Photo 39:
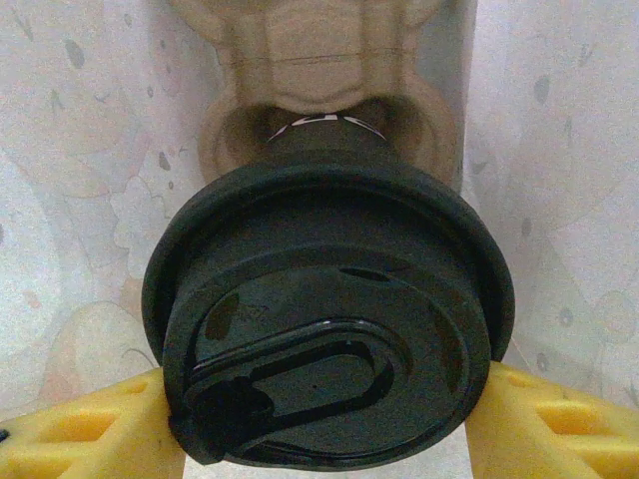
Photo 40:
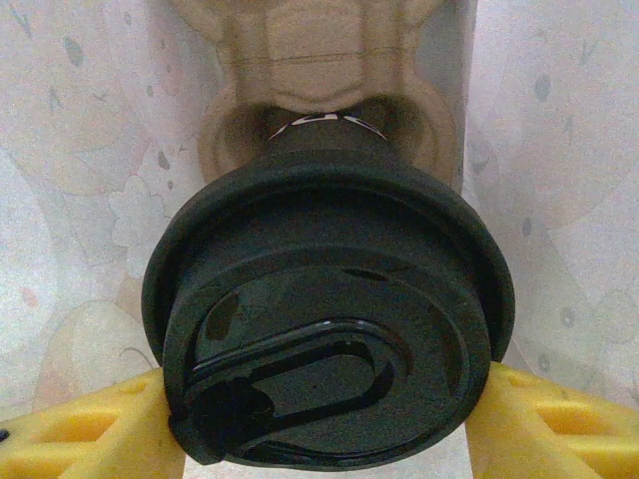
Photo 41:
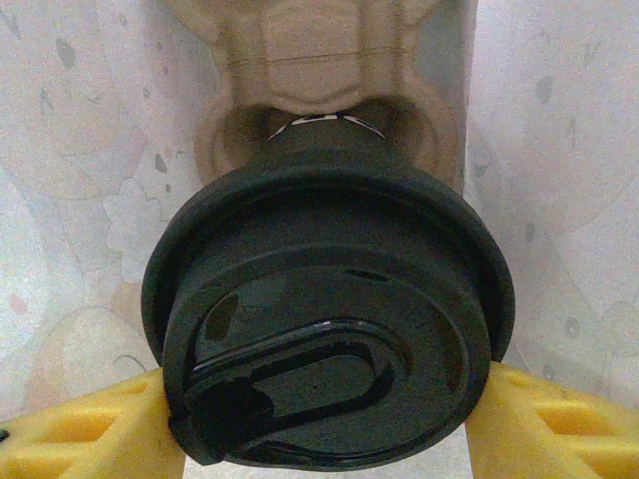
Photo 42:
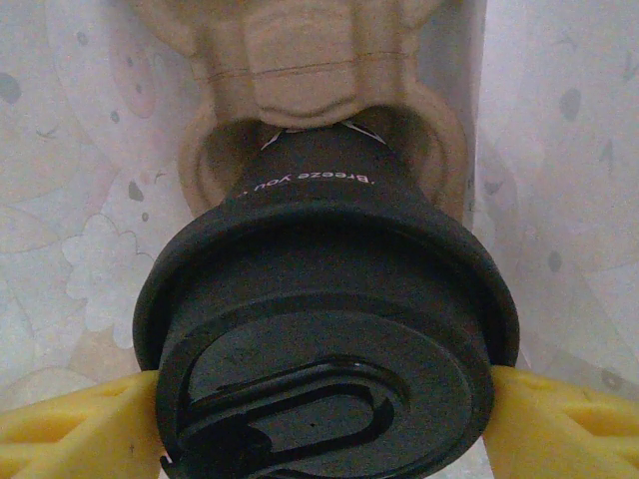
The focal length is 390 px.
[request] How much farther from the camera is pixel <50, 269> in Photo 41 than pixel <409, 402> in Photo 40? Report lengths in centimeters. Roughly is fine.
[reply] 3
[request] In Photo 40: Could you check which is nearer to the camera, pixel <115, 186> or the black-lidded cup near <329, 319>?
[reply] black-lidded cup near <329, 319>
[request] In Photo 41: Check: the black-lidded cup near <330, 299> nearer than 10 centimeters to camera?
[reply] yes
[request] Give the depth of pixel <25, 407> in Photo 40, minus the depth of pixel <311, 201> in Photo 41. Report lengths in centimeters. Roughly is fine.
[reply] 2
